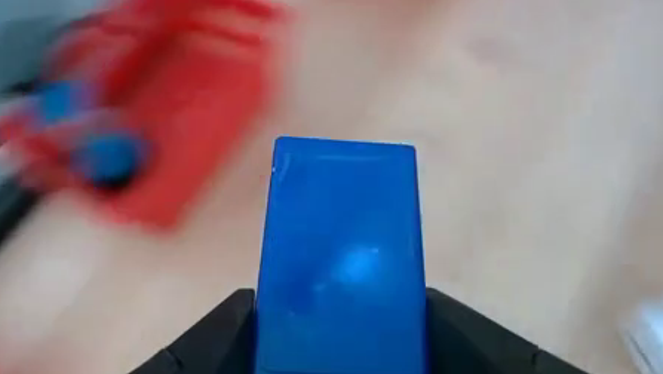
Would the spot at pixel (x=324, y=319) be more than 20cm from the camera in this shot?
no
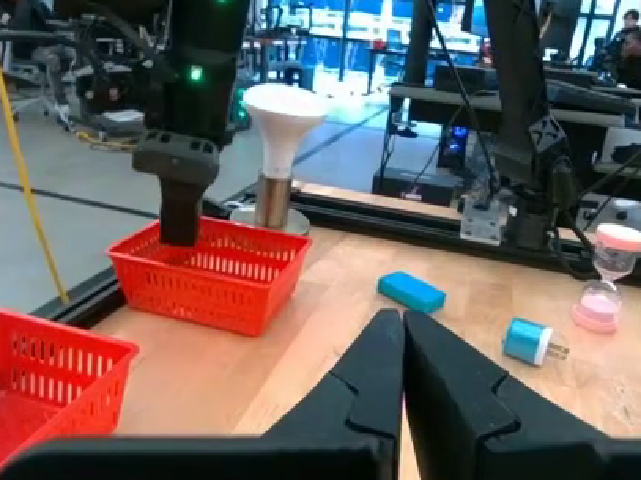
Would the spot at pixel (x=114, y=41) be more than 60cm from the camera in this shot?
no
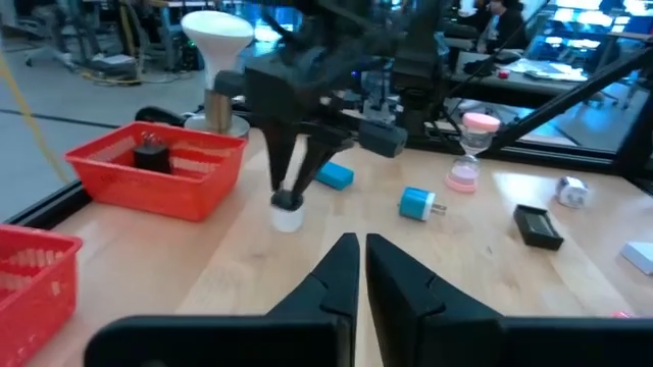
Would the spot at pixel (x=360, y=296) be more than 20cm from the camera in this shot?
yes
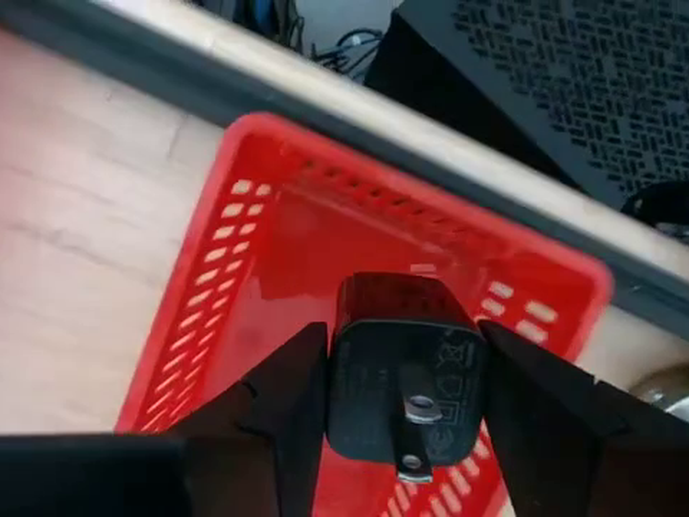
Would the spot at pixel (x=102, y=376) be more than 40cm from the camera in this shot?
no
